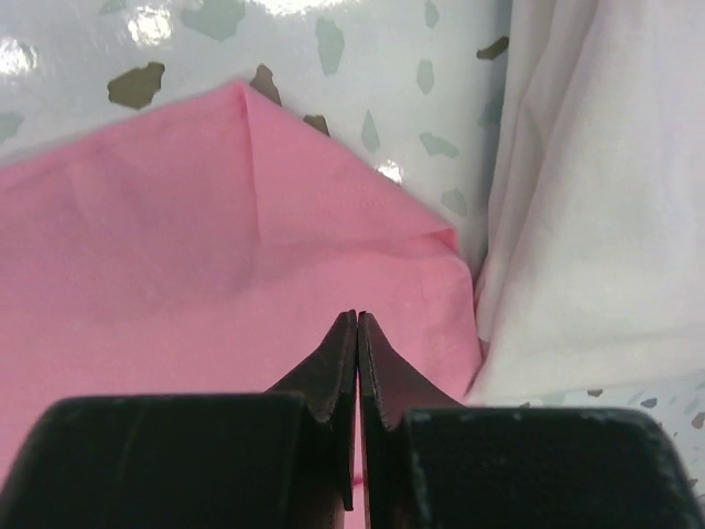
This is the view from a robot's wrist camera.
Give me the depth of pixel (87, 487). [m] Reply in plain English.
I'd estimate 0.030 meters.
Give me the depth of pixel (242, 39). [m] Reply in plain English.
I'd estimate 0.138 meters.
Give me the depth of pixel (95, 336). [m] Reply in plain English.
I'd estimate 0.168 meters.
Give me the depth of pixel (6, 193). [m] Reply in plain English.
I'd estimate 0.139 meters.
Give me the depth of pixel (83, 260). [m] Reply in plain English.
I'd estimate 0.155 meters.
Give me the depth of pixel (402, 227). [m] Reply in plain English.
I'd estimate 0.177 meters.
Based on this photo, what's the distance between pixel (432, 66) and pixel (87, 487)? [m] Reply in plain English.
Around 0.163 meters, point to point.
